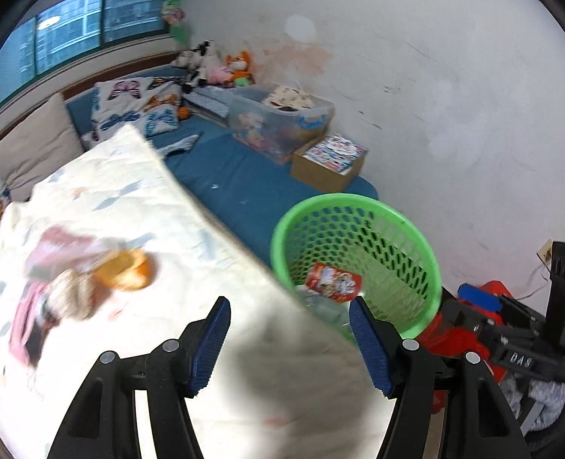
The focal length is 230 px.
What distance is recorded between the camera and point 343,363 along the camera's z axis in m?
0.180

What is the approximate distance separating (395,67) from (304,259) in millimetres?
770

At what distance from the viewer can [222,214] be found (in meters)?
0.717

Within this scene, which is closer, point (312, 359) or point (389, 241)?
point (312, 359)

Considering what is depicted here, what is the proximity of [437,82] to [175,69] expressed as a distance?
1.517m

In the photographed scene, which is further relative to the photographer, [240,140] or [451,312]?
[240,140]

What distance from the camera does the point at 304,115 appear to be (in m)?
0.783

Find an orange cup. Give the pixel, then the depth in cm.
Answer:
(133, 274), 19.2 cm

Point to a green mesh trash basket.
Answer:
(420, 249)

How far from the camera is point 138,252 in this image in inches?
8.01

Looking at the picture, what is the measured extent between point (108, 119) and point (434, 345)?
1885 mm

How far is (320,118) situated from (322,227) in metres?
0.628

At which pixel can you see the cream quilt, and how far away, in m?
(139, 197), 0.293 m

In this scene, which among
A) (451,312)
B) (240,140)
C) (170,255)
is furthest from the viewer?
(240,140)

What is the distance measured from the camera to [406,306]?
1.122 ft

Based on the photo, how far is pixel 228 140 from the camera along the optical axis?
1.036m

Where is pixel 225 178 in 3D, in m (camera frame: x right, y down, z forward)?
(-0.213, -0.194, 0.838)

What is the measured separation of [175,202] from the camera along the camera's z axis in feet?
0.962

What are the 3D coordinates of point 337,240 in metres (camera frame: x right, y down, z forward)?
(0.111, 0.021, 0.462)

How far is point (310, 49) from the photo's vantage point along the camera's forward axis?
809 mm
